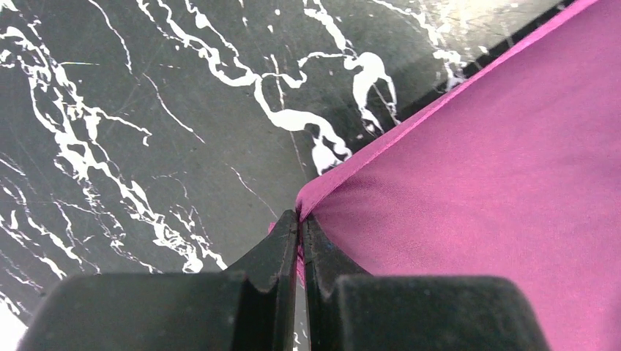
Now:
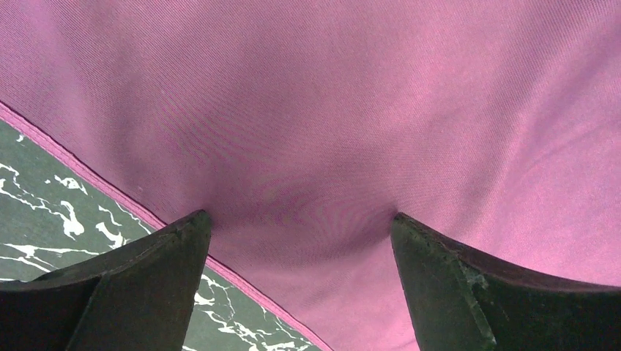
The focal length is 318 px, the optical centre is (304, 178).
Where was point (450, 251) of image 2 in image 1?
on the gripper
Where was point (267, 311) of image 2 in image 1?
out of view
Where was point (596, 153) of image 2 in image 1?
out of view
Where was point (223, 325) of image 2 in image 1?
out of view
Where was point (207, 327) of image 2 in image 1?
out of view
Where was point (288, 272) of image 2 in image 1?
out of view
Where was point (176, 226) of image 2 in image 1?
on the gripper
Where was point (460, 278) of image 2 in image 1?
on the gripper
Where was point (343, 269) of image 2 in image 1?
out of view
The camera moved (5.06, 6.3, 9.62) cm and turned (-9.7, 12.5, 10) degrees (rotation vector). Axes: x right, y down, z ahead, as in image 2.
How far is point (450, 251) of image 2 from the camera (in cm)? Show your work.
Same point in image 1: it moves with the camera, so can't triangulate
Depth by eye ≈ 9.4 cm
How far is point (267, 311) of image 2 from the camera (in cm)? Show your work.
Same point in image 1: out of view, so can't triangulate
Depth by eye ≈ 19.0 cm
